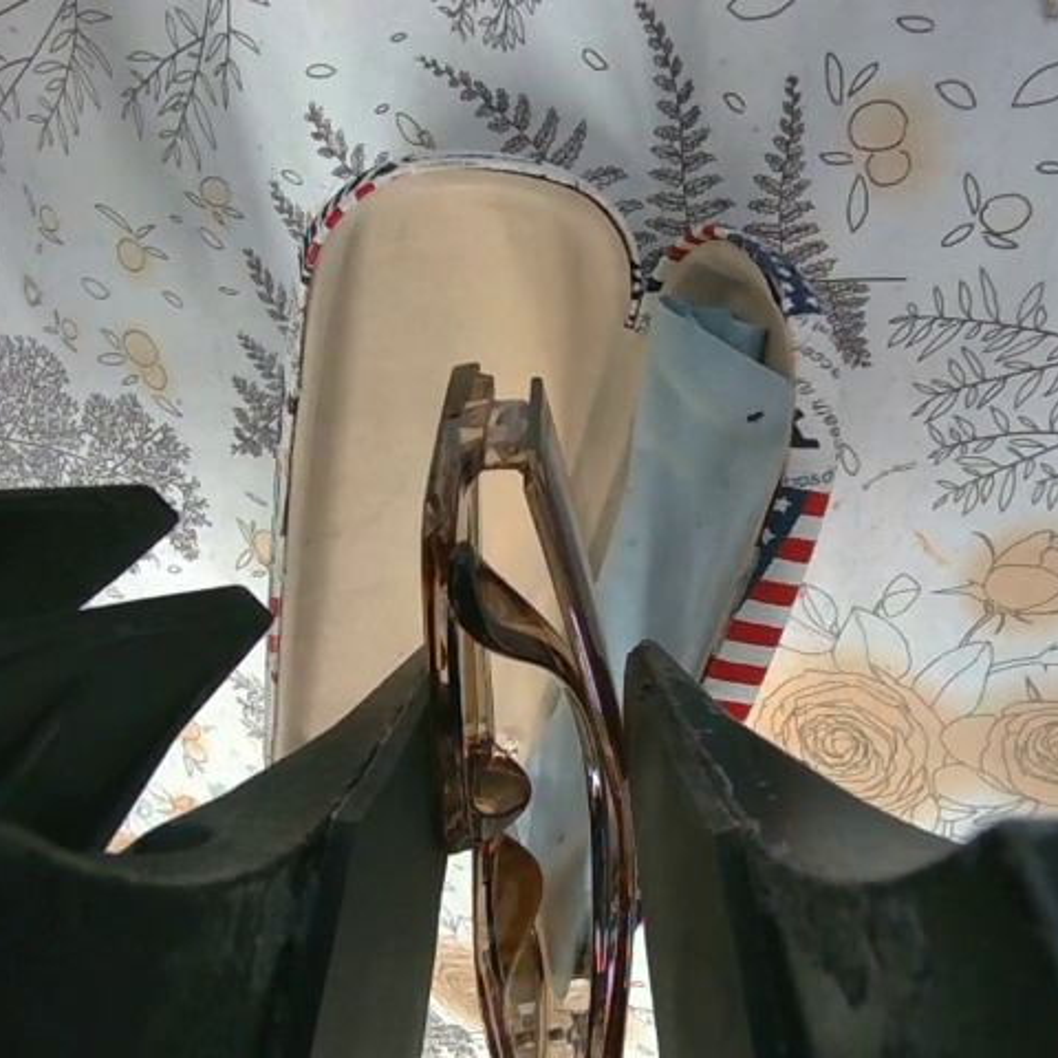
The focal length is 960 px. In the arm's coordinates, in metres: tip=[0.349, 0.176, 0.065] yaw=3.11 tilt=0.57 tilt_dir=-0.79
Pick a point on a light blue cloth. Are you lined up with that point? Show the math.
Light blue cloth: at (706, 488)
Where the gripper would land: (666, 502)
Gap right in the image ≈ 0.021 m
Gap up in the image ≈ 0.028 m
Image right, in the arm's axes = (cos(yaw), sin(yaw)) = (cos(3.11), sin(3.11)) = (-1.000, 0.032)
Image up, in the arm's axes = (-sin(yaw), cos(yaw)) = (-0.032, -1.000)
Move = gap right · image right + gap up · image up = 0.021 · (-1.000, 0.032) + 0.028 · (-0.032, -1.000) = (-0.022, -0.027) m
Goal = tip + move = (0.349, 0.176) + (-0.022, -0.027) = (0.327, 0.149) m
Distance to move = √((-0.022)² + (-0.027)²) = 0.035 m
Lined up (within 0.02 m)? 0.035 ≥ 0.02, so no
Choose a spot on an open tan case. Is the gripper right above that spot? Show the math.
Open tan case: at (450, 331)
Where the gripper would land: (666, 502)
Gap right in the image ≈ -0.026 m
Gap up in the image ≈ 0.043 m
Image right, in the arm's axes = (cos(yaw), sin(yaw)) = (cos(3.11), sin(3.11)) = (-1.000, 0.032)
Image up, in the arm's axes = (-sin(yaw), cos(yaw)) = (-0.032, -1.000)
Move = gap right · image right + gap up · image up = -0.026 · (-1.000, 0.032) + 0.043 · (-0.032, -1.000) = (0.025, -0.044) m
Goal = tip + move = (0.349, 0.176) + (0.025, -0.044) = (0.374, 0.132) m
Distance to move = √(0.025² + (-0.044)²) = 0.051 m
Lined up (within 0.02 m)? 0.051 ≥ 0.02, so no
